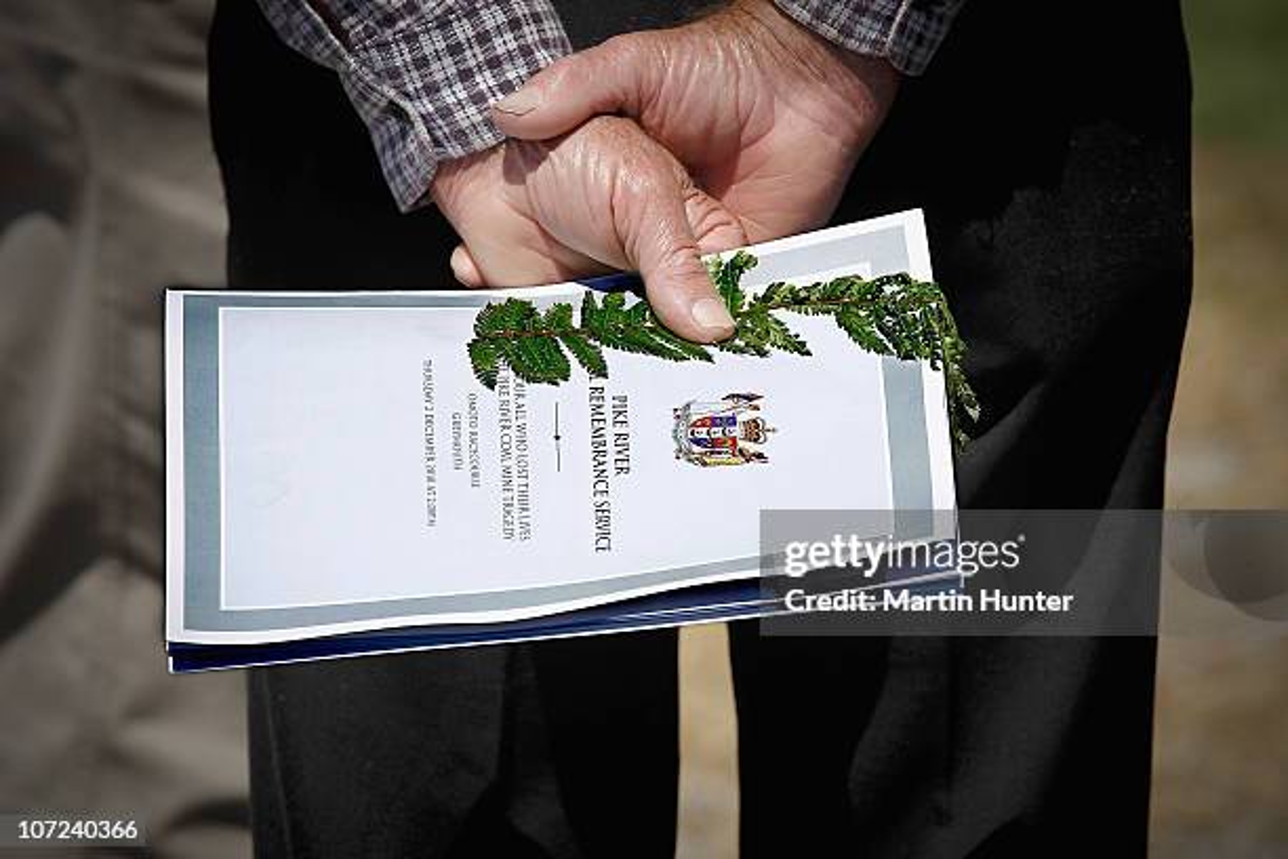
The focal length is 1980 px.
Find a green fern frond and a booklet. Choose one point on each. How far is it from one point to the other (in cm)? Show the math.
Green fern frond: at (756, 331), depth ≈ 52.4 cm
Booklet: at (514, 460), depth ≈ 52.0 cm
Offset across the image ≈ 7.2 cm
Depth offset = 52.4 - 52.0 = 0.4 cm
Straight-line distance = √(offset across the image² + depth offset²) = √(7.2² + 0.4²) = 7.2 cm
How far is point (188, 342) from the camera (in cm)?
51.5
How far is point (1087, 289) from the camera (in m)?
0.575
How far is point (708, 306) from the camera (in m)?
0.523
